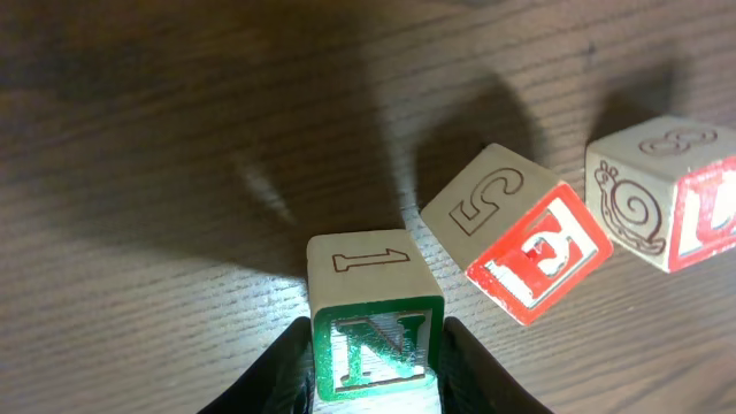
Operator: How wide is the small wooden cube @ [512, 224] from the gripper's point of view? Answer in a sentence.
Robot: The physical width of the small wooden cube @ [512, 224] comes out to 29 mm.
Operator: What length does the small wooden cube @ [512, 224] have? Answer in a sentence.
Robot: Measured along its longest side, the small wooden cube @ [512, 224] is about 41 mm.
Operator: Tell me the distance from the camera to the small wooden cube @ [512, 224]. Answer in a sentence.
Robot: The camera is separated from the small wooden cube @ [512, 224] by 81 mm.
